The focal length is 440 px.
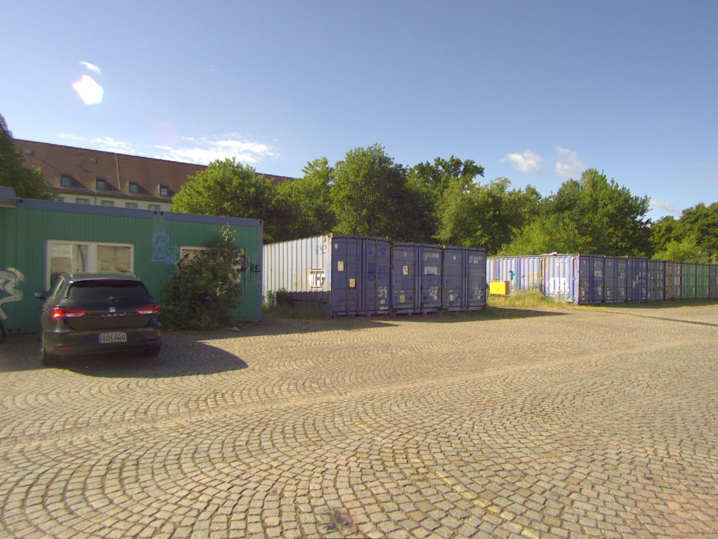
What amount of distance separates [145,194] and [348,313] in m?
58.1

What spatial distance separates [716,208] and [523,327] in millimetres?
83385

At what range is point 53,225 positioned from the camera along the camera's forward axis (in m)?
10.3

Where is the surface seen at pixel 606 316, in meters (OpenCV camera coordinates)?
(8.91, 1.64, 16.02)

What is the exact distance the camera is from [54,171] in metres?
59.5

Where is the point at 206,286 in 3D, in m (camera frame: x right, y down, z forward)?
(-3.86, 0.42, 11.08)

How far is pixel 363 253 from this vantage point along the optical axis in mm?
15240

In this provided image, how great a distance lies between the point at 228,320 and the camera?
11.8 m

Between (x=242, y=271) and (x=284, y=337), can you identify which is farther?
(x=242, y=271)

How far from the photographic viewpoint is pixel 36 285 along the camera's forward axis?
33.2 ft

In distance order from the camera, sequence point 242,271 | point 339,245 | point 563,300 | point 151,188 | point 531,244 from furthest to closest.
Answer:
point 151,188 → point 531,244 → point 563,300 → point 339,245 → point 242,271

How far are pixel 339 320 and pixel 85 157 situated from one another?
66.8m

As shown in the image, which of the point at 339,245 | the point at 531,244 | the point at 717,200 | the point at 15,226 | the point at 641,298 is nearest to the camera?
the point at 15,226

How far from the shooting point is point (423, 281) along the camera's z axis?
658 inches

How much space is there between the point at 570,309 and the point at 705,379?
1281cm

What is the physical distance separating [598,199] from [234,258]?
61733 mm

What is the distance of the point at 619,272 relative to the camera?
25416mm

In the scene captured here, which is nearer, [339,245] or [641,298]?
[339,245]

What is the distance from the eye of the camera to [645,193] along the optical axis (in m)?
61.8

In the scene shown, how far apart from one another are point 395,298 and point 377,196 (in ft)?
84.3

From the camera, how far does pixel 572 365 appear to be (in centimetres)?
769

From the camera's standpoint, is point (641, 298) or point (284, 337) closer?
point (284, 337)

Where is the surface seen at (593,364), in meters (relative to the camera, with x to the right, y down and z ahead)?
(4.07, 1.59, 7.74)
